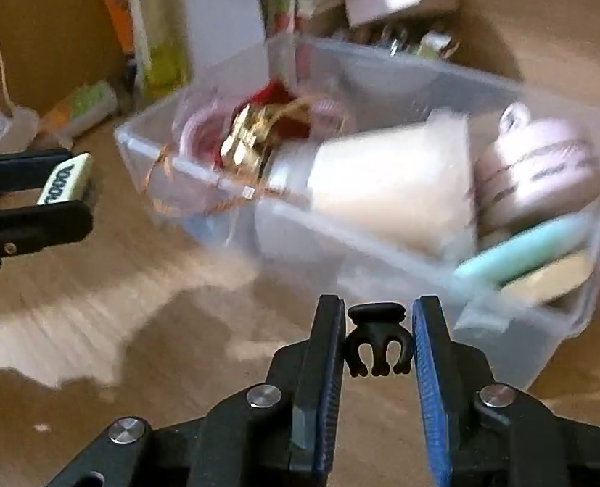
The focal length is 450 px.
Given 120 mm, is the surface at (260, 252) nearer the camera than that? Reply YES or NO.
NO
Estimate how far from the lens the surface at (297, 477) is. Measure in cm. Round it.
Estimated at 7 cm.
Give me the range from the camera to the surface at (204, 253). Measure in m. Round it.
Its depth is about 0.28 m.
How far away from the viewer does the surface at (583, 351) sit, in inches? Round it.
Approximately 7 in.
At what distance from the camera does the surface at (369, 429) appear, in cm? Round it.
Roughly 19 cm.
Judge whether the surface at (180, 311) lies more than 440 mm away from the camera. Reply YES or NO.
NO
